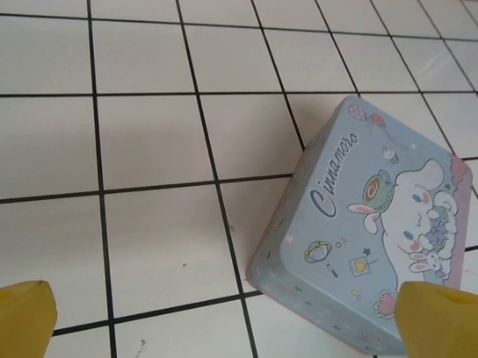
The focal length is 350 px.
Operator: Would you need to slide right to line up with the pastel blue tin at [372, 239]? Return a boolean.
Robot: true
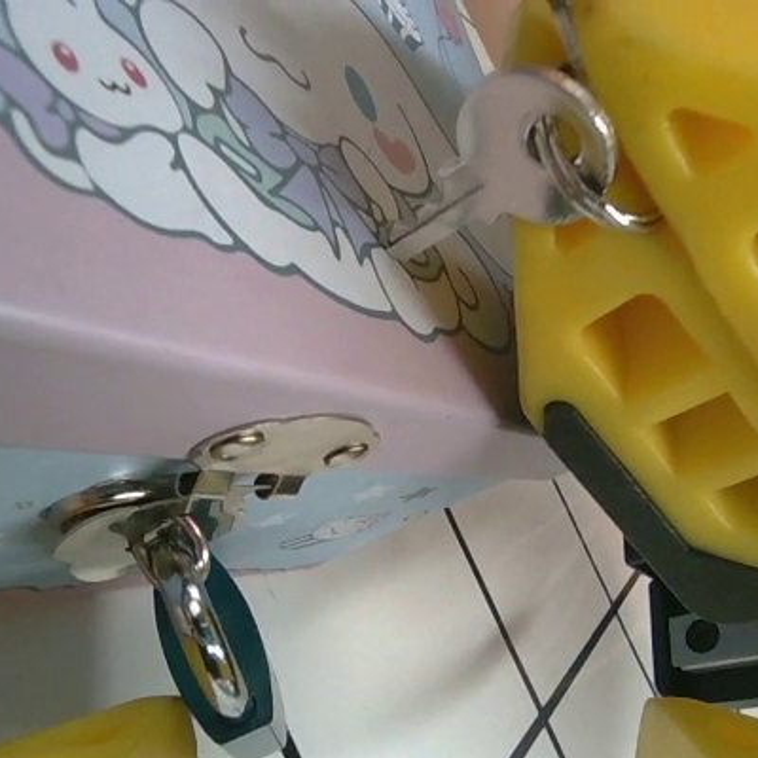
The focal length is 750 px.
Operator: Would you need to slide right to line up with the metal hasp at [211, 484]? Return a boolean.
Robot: false
